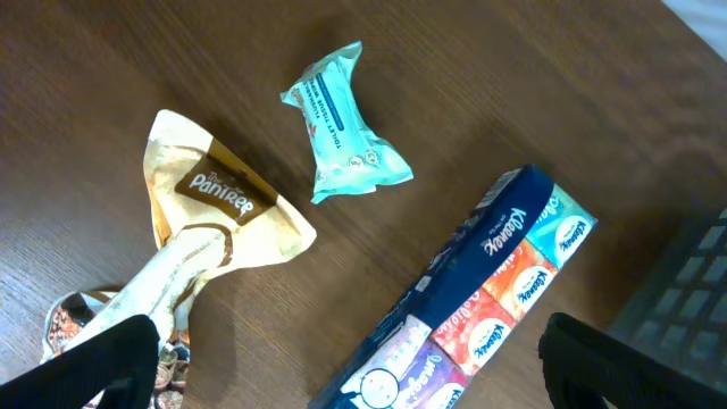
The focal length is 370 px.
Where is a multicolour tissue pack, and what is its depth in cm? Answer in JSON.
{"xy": [437, 336], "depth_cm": 26.7}
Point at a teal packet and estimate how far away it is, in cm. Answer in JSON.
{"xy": [359, 163], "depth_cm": 28.4}
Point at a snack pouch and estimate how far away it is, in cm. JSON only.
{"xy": [228, 225], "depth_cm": 27.1}
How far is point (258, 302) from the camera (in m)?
0.309
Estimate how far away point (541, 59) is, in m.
0.371
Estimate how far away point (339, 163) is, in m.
0.284
